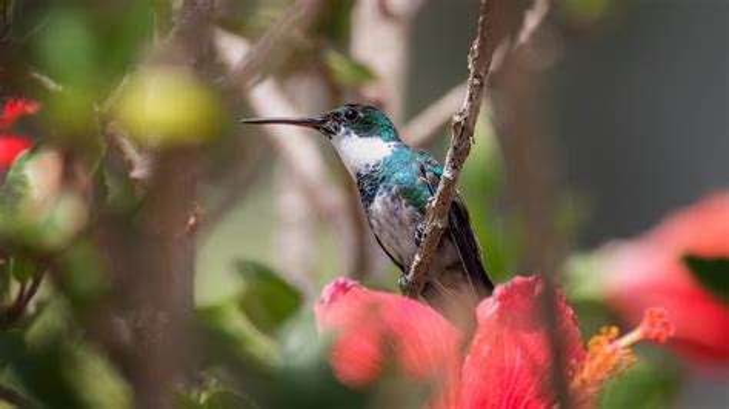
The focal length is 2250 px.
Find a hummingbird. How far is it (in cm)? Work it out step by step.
Location: (405, 205)
Edges: (334, 109), (476, 303)
Apparent span = √((476 - 334)² + (303 - 109)²) = 240 px
Actual span ≈ 6.8 cm
Distance = focal length × actual span / apparent span = 2250 × 6.8 / 240 = 63.8 cm
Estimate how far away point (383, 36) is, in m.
0.63
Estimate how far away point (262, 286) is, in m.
0.49
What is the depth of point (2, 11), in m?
0.40
